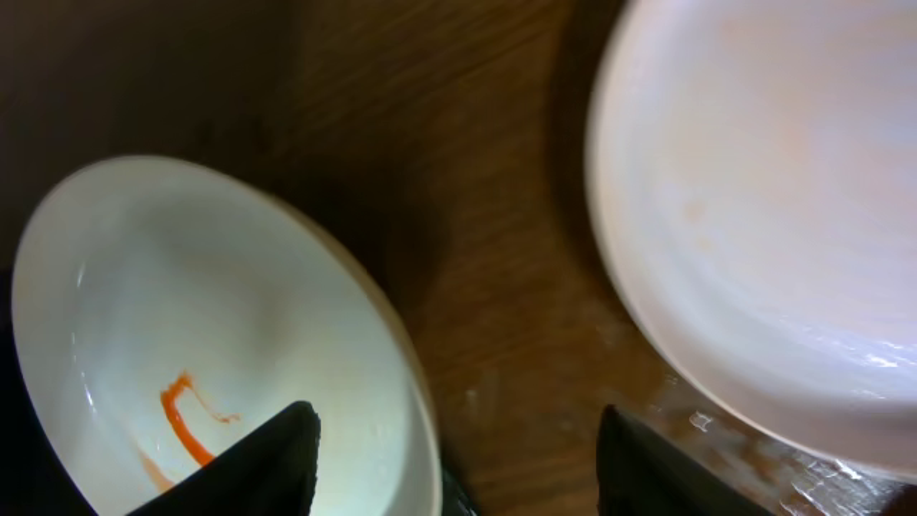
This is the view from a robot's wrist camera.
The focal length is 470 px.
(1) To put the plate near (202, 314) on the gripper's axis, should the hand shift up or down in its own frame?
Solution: down
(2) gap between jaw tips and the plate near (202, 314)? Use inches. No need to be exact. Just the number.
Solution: 5
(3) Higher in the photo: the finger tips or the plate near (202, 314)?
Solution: the plate near (202, 314)
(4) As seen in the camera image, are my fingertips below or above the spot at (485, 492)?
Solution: above
